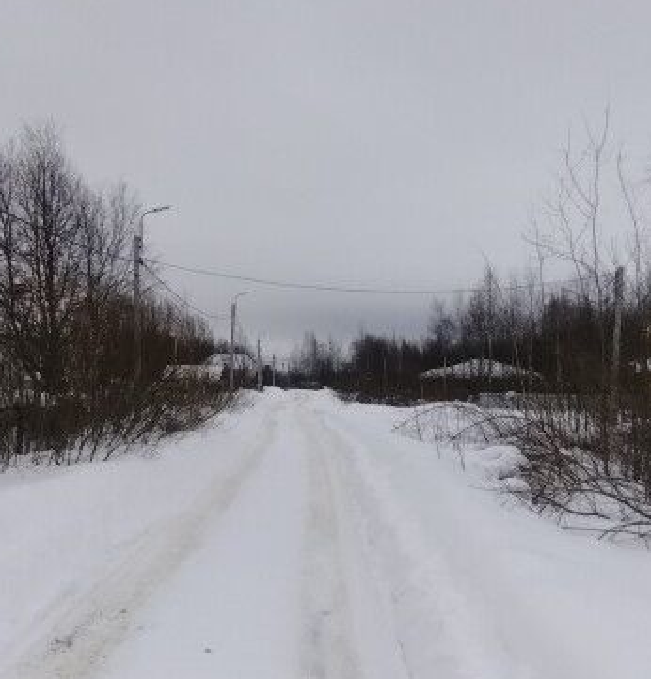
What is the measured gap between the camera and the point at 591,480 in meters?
7.86

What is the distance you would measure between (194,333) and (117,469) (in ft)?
51.1

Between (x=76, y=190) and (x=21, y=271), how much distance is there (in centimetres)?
618

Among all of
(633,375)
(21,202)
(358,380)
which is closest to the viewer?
(633,375)

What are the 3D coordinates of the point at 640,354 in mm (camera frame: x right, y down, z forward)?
(3709, 202, 8457)

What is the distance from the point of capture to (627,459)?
7.78m

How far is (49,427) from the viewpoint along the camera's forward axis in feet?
37.7

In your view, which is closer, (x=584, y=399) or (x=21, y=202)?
(x=584, y=399)

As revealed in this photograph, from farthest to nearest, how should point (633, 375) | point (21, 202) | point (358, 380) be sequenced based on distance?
point (358, 380) > point (21, 202) > point (633, 375)

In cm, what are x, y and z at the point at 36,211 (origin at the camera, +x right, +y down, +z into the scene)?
(-875, -385, 2060)

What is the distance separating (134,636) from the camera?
4662mm

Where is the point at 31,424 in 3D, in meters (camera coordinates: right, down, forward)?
(-5.05, 1.45, 11.37)

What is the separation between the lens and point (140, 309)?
16026 millimetres

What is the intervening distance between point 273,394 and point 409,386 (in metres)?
23.5

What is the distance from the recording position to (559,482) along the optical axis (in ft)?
28.4

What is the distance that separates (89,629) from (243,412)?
3174 centimetres

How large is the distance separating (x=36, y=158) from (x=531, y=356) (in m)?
16.1

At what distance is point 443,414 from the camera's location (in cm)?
1961

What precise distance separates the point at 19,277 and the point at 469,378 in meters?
27.1

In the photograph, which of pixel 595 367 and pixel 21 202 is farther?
pixel 21 202

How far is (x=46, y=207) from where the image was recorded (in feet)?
67.4

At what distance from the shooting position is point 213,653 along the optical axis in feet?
14.6

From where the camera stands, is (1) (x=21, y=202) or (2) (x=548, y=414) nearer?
(2) (x=548, y=414)
